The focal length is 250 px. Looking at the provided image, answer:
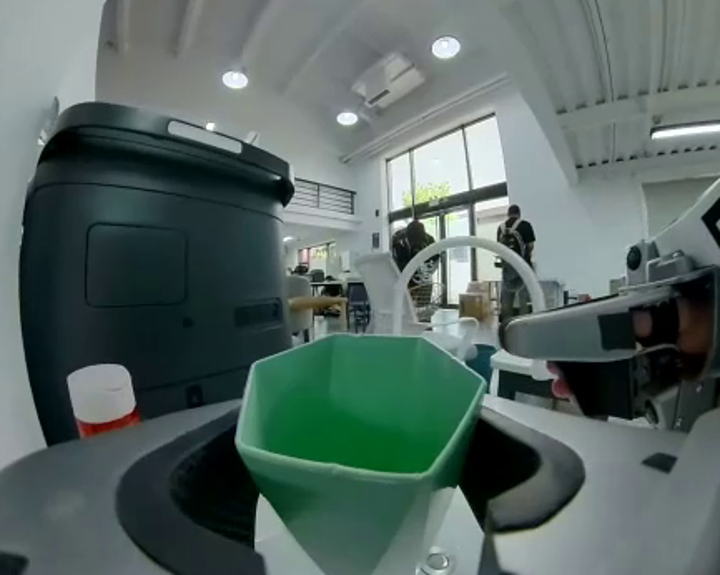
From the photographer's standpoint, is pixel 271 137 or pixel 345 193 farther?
pixel 345 193

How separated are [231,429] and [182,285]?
0.370m

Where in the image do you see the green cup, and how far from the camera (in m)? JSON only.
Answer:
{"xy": [358, 432], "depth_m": 0.115}

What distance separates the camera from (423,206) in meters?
5.828

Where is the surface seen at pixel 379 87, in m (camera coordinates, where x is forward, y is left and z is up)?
(4.203, -0.425, 4.032)

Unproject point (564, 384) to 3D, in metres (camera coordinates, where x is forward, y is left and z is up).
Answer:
(0.148, -0.147, -0.072)

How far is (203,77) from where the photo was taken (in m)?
3.396

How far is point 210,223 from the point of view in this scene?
0.390 metres

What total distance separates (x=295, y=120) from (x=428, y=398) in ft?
22.482

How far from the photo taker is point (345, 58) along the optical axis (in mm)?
3865

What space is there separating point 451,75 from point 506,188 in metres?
2.696

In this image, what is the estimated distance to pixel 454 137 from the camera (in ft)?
16.422

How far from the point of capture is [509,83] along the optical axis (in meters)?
3.655

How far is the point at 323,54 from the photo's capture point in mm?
3676

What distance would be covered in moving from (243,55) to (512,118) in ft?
17.284

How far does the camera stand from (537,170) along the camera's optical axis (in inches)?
146.65

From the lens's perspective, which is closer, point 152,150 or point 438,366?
point 438,366

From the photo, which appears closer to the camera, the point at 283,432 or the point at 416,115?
the point at 283,432
